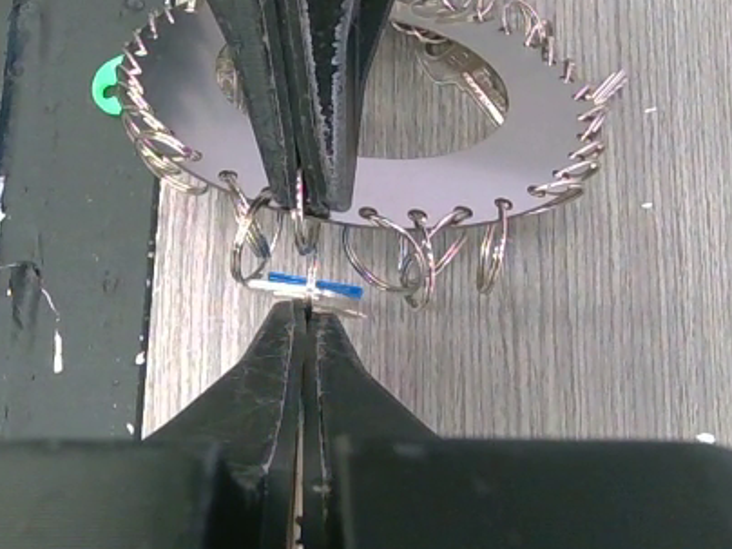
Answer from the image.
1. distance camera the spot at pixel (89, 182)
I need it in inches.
Approximately 9.8 in.
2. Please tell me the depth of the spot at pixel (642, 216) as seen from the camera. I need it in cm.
Around 25.2 cm.
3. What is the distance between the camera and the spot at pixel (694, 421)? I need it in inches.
Looks like 9.6 in.
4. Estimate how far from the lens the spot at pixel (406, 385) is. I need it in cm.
That's 24.4 cm.
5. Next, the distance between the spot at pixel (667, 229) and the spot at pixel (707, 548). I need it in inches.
I'd say 9.3 in.
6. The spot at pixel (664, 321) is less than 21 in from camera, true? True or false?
true
